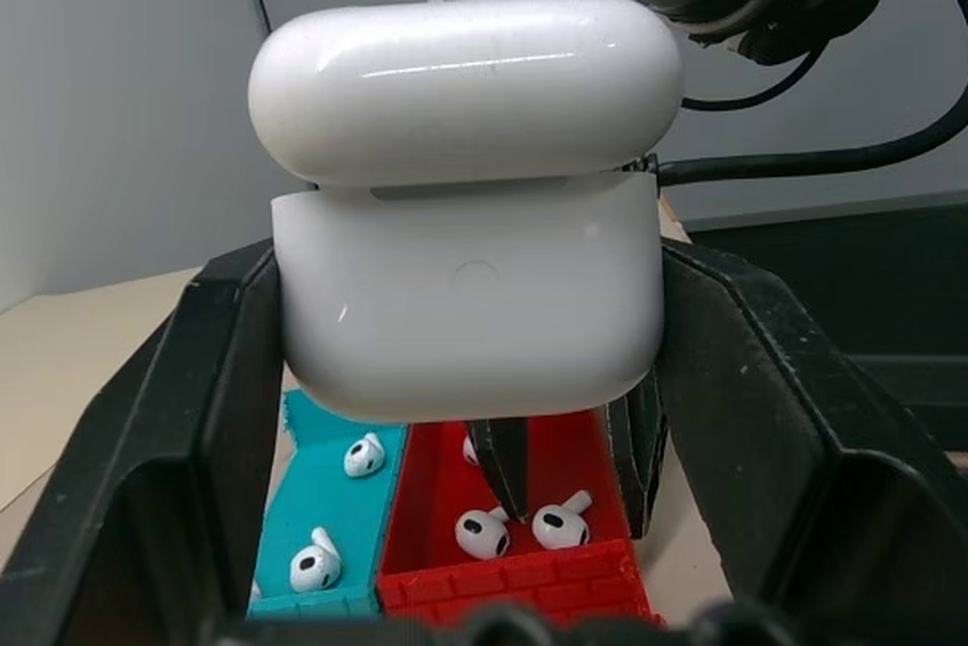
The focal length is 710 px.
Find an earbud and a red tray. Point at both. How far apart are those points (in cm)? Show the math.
Earbud: pixel (317, 566), depth ≈ 24.7 cm
Red tray: pixel (428, 580), depth ≈ 19.3 cm
Difference across the image ≈ 4.3 cm
Depth difference = 24.7 - 19.3 = 5.4 cm
Total distance = √(difference across the image² + depth difference²) = √(4.3² + 5.4²) = 6.9 cm
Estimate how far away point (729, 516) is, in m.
0.073
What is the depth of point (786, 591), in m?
0.065
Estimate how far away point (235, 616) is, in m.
0.068
